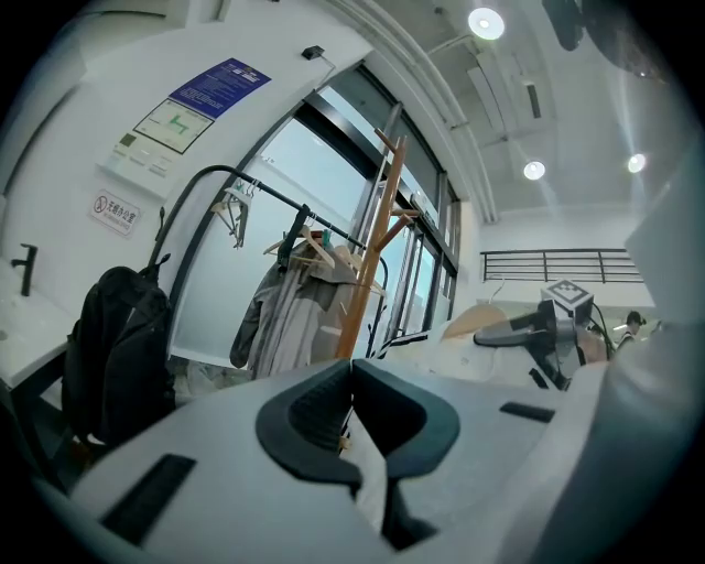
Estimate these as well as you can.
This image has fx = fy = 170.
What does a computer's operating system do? It manages the computer's hardware and lets other programs run on it.
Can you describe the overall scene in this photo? A wide-angle view from a gripper shows a bright indoor room with white walls, tall windows and ceiling lights. Clothes hang on a rail near a wooden coat stand, and a bag rests by the wall on the left. Other equipment and a railing are visible on the right.
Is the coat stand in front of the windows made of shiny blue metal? No, it looks like brown wood.
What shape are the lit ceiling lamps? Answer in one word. Round
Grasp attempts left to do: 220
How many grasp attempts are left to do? There are 220 grasp attempts left to do.
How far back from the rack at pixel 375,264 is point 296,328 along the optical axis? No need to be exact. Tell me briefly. Looks like 0.3 meters.
